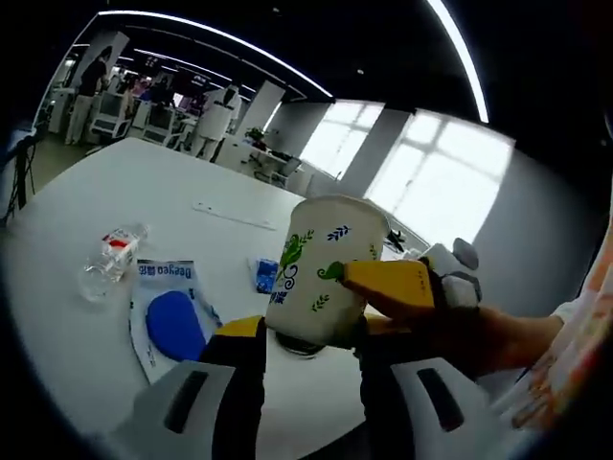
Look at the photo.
Prompt: Of the spot at <170, 243> and the spot at <333, 230>, which sits deeper in the scene?
Response: Depth comparison of the spot at <170, 243> and the spot at <333, 230>: the farther is the spot at <170, 243>.

Prompt: How far back from the lens is the spot at <389, 131> in meters?
Response: From where the picture was taken, the spot at <389, 131> is about 2.94 meters away.

Prompt: Measure the spot at <472, 193> to the spot at <254, 257>, straight line. In meters, please.
Response: The real-world distance between the spot at <472, 193> and the spot at <254, 257> is approximately 2.49 meters.

Prompt: How far is the spot at <254, 257> from me, looking through this camera in meters?
Response: The range from the camera to the spot at <254, 257> is 0.45 meters.

Prompt: Which one's nearer, the spot at <216, 134> or the spot at <472, 193>?
Response: Of the spot at <216, 134> and the spot at <472, 193>, nearest the camera position is the spot at <472, 193>.

Prompt: How far is the spot at <333, 230> to the spot at <331, 152> in meters?
Response: The direct distance between the spot at <333, 230> and the spot at <331, 152> works out to 4.18 meters.

